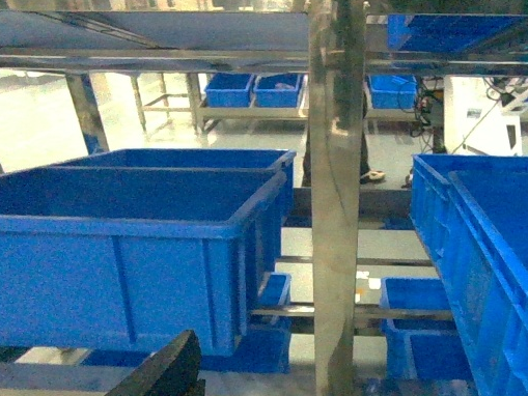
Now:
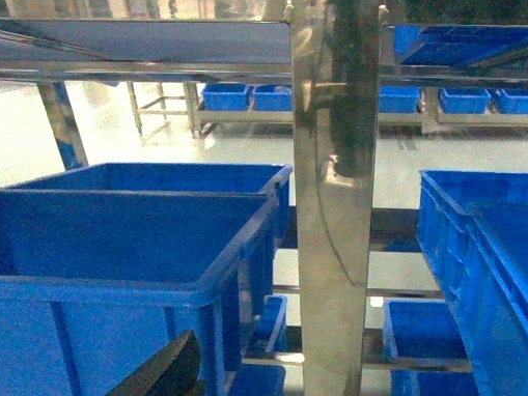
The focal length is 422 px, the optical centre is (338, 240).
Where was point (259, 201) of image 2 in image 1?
[269, 175]
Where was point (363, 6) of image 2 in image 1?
[354, 3]
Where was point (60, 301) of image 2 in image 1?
[118, 235]
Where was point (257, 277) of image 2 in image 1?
[269, 235]
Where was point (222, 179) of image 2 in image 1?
[232, 163]
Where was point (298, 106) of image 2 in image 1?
[312, 66]
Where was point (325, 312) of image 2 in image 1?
[329, 220]
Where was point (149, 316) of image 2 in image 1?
[190, 247]
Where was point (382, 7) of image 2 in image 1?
[366, 3]
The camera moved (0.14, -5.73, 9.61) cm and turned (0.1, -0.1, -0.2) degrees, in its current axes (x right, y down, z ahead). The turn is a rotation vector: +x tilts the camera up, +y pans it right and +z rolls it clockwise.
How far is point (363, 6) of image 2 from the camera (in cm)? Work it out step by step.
In image 1: (354, 3)
Lens distortion: small
Corrected for the turn = (354, 3) rotated by (-0.1, 0.1, 0.2) degrees = (356, 4)
Disparity in x = 356 − 363 = -7 px, too small to triangulate
Depth by eye ≈ 16.7 cm
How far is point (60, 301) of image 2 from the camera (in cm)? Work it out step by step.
In image 1: (118, 235)
Lens distortion: small
Corrected for the turn = (118, 235) rotated by (-0.1, 0.1, 0.2) degrees = (119, 235)
Disparity in y = 235 − 301 = -66 px
Pixels from centre = 235 − 240 = -5 px
Depth = (focal length × move down − pixels from centre × move ahead) / disparity = (422 × (-5.73) − (-5) × 9.61) / (-66) = (-2418.06 − (-48.05)) / (-66) = -2370.01 / (-66) = 35.9 cm
